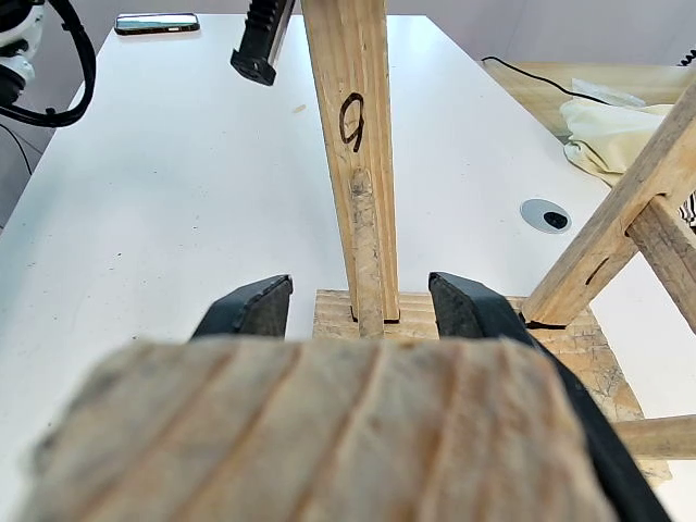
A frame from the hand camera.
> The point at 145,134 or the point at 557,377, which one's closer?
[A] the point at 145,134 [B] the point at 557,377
B
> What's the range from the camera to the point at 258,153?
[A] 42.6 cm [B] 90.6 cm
A
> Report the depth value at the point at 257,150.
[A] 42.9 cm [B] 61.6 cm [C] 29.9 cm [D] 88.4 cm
A
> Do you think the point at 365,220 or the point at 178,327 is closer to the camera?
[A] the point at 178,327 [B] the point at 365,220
B
